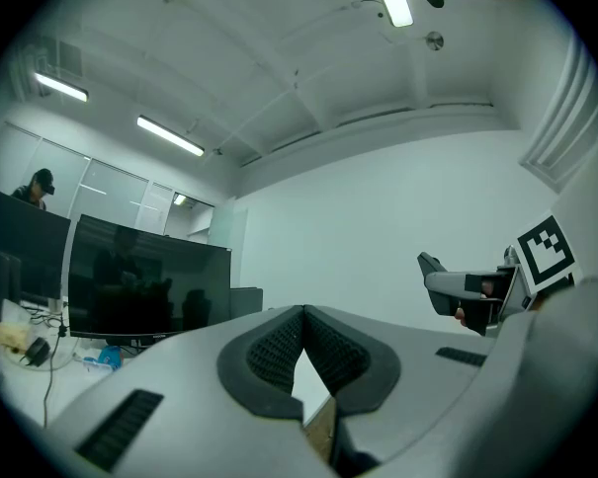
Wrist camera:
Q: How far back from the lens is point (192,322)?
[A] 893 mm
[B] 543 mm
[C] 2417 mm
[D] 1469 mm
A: B
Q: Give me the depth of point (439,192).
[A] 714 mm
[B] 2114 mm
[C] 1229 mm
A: C
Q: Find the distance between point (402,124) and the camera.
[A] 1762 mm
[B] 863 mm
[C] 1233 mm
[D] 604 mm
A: A
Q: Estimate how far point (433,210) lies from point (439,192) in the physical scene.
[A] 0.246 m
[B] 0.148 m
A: A
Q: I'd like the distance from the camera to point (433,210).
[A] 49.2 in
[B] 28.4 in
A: A
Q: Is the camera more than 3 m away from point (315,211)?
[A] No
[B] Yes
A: A
